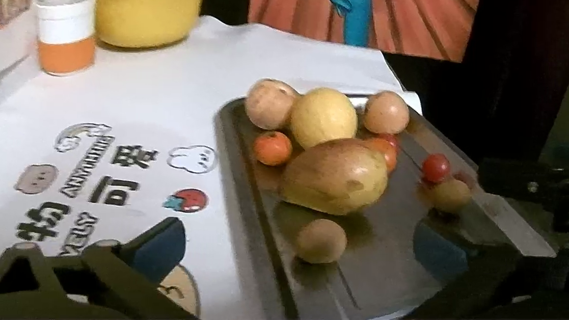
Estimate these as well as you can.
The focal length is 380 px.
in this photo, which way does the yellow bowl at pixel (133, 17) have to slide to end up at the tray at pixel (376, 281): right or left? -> right
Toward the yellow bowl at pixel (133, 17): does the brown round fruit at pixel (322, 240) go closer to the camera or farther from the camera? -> farther
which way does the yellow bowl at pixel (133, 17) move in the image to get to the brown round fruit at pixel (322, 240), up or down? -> down
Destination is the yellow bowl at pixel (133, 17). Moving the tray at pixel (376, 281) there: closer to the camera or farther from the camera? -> farther
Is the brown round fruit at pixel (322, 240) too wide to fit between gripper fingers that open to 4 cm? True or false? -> false
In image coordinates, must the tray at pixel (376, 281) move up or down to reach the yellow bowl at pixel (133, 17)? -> up
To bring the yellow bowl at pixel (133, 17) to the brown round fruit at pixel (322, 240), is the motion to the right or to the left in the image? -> right
